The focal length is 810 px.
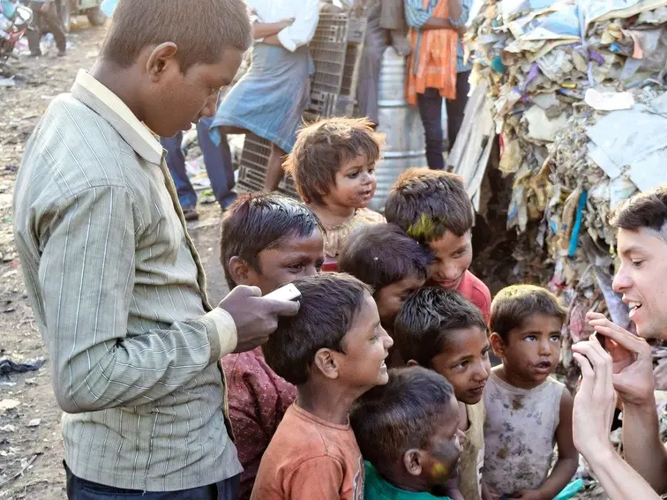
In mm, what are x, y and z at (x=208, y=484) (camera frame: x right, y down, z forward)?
(-291, 548, 1897)

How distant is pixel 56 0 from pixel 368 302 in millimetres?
15359

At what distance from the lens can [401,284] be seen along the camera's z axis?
9.55 ft

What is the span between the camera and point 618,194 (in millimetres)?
4292

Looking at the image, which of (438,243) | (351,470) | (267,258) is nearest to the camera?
(351,470)

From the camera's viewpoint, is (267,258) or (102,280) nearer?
(102,280)

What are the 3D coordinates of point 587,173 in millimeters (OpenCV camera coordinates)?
(1453, -440, 4588)

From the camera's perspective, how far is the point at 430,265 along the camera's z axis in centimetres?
310

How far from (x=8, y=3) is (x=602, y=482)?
13.3 metres

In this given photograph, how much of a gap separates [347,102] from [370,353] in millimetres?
4915

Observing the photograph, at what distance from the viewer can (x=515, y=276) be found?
6091 mm

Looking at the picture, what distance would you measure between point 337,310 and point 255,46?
486 centimetres

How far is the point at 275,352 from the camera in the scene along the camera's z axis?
87.5 inches

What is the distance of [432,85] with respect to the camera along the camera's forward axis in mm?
6742

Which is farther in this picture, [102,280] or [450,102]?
[450,102]

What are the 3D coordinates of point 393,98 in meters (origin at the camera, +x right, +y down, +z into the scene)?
(0.52, -1.31, 6.98)

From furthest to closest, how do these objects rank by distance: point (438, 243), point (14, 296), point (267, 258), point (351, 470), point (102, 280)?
point (14, 296)
point (438, 243)
point (267, 258)
point (351, 470)
point (102, 280)

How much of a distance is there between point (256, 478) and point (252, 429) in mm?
221

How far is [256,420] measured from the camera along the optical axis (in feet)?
7.87

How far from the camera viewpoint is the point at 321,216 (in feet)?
11.6

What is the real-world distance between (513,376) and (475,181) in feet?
11.0

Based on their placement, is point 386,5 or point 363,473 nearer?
point 363,473

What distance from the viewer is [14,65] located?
13.9 metres
